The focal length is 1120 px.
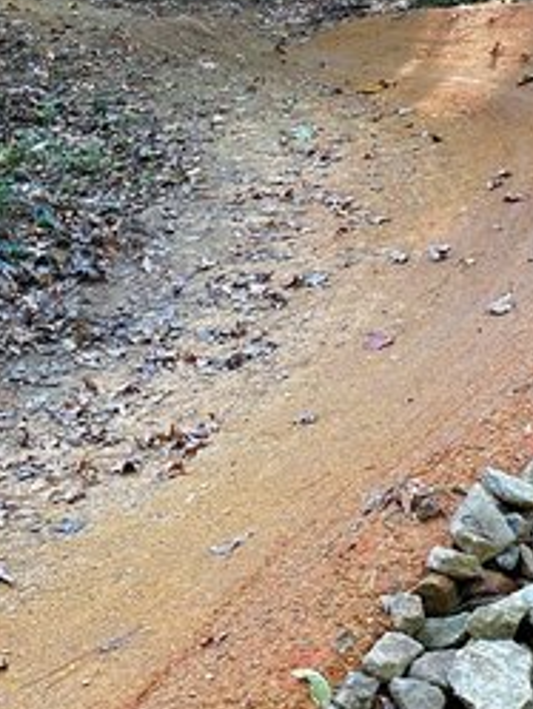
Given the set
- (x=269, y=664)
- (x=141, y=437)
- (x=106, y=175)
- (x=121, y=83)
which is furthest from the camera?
(x=121, y=83)

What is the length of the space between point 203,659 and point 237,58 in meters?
7.83

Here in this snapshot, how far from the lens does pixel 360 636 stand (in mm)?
3381

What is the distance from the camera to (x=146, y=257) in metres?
6.79

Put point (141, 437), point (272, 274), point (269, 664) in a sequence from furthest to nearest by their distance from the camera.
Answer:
point (272, 274), point (141, 437), point (269, 664)

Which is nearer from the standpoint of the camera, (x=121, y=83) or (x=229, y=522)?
(x=229, y=522)

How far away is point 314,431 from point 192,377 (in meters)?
0.97

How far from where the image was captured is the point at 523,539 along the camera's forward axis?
3585 mm

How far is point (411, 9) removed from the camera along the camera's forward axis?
35.3ft

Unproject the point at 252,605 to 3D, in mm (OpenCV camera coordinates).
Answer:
(-47, 797, 3660)

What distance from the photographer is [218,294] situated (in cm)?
633

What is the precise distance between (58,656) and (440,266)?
3.17 meters

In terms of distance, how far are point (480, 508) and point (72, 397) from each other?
8.00 ft

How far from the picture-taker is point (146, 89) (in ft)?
31.0

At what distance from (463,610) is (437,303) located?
2410mm

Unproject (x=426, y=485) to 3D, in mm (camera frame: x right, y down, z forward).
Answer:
(548, 444, 3897)

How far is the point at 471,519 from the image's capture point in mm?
3607

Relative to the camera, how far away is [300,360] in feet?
17.8

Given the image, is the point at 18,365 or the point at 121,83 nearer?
the point at 18,365

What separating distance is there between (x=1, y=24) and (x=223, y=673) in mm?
8602

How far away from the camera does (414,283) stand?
234 inches

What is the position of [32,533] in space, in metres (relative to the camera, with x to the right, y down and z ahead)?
(-0.93, 0.71, 4.49)

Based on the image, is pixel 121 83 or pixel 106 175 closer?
pixel 106 175
